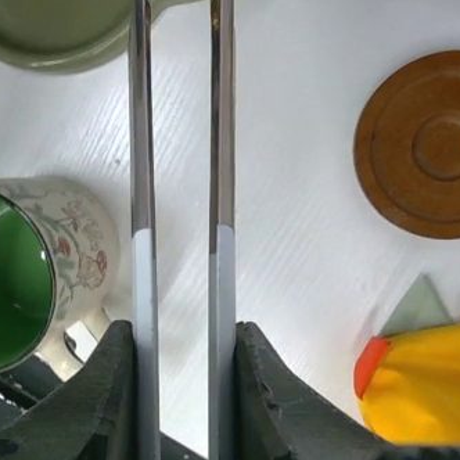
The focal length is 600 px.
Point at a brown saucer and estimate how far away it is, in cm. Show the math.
Pixel: (453, 125)
Edges: (452, 51), (452, 237)
Span in the image = 237 - 51 = 186 px
Real span ≈ 10.7 cm
Distance from the camera = focal length × real span / span in the image = 600 × 10.7 / 186 = 34.5 cm
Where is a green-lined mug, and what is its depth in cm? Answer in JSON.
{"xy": [0, 248], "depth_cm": 40.8}
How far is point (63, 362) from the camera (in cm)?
41.7
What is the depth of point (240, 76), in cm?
37.3
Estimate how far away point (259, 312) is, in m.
0.396
